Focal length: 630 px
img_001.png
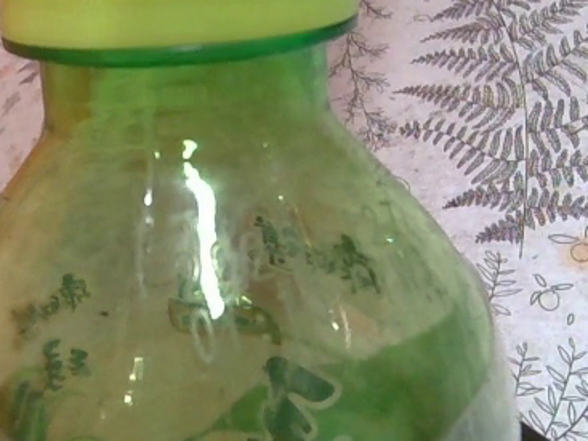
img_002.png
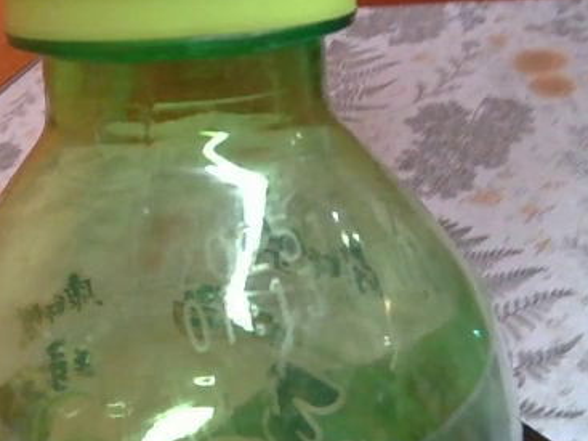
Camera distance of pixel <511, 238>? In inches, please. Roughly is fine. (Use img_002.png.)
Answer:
15 in
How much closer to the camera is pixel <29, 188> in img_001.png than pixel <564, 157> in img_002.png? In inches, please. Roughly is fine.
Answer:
14 in
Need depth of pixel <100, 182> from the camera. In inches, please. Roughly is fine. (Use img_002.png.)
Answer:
3 in
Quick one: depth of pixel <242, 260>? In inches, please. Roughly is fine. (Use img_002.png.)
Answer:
3 in
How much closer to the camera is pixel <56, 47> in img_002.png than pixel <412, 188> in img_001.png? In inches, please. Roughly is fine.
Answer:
8 in
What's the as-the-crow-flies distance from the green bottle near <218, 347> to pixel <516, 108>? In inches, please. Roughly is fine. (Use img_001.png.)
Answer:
9 in
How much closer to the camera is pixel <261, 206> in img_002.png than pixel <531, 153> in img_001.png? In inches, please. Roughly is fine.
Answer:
7 in
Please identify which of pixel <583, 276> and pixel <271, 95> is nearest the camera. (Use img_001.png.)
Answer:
Pixel <271, 95>
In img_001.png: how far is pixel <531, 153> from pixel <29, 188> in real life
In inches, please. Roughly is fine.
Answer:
8 in
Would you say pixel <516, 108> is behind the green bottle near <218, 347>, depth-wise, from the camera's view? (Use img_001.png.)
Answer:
Yes
